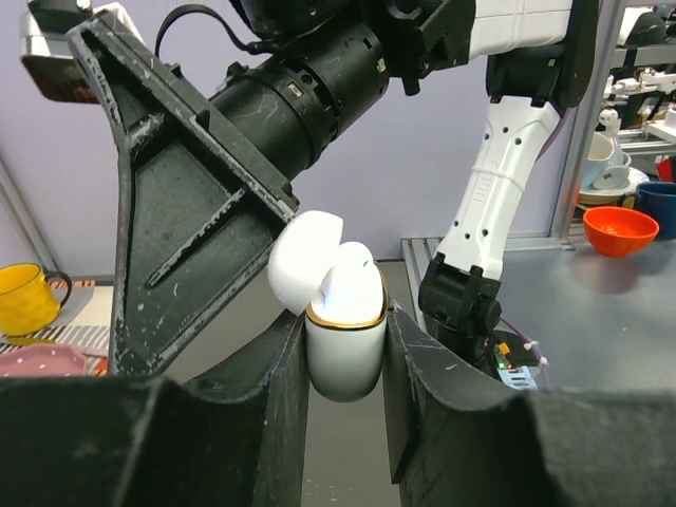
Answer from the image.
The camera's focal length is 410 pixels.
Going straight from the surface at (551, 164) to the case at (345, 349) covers 729mm.
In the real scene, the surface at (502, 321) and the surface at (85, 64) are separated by 589mm, point to point.
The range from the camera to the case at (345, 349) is 106mm.
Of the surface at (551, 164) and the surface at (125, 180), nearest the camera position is the surface at (125, 180).
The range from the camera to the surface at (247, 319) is 648mm.
